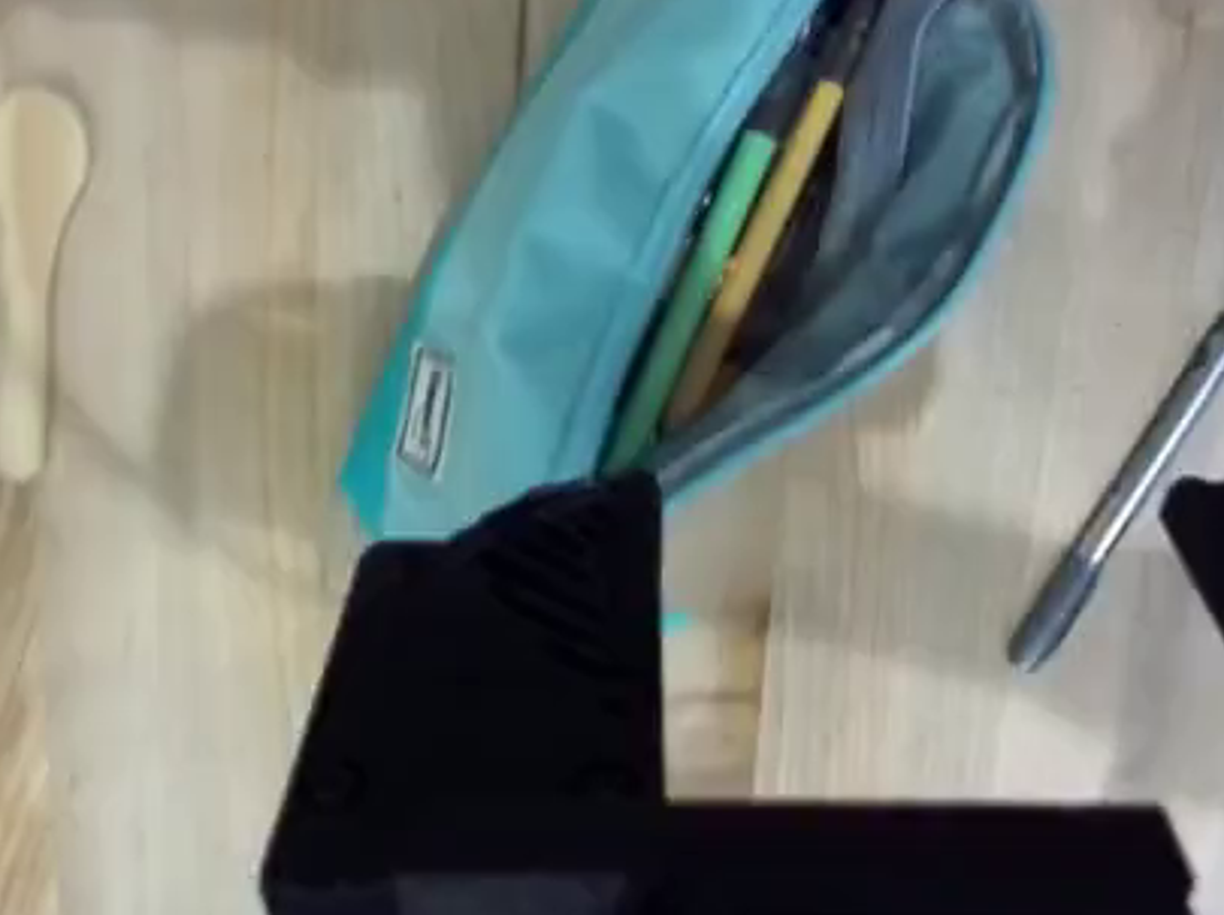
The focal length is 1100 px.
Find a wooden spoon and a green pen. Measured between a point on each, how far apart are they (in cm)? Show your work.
Wooden spoon: at (40, 137), depth ≈ 29.7 cm
Green pen: at (744, 179), depth ≈ 29.8 cm
Gap across the image ≈ 19.1 cm
Depth gap = 29.8 - 29.7 = 0.1 cm
Distance = sqrt(gap across the image^2 + depth gap^2) = sqrt(19.1^2 + 0.1^2) = 19.1 cm
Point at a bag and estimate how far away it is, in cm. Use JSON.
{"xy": [548, 270], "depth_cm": 26.1}
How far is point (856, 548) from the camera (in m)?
0.37
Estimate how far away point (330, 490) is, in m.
0.34
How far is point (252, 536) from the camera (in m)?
0.34
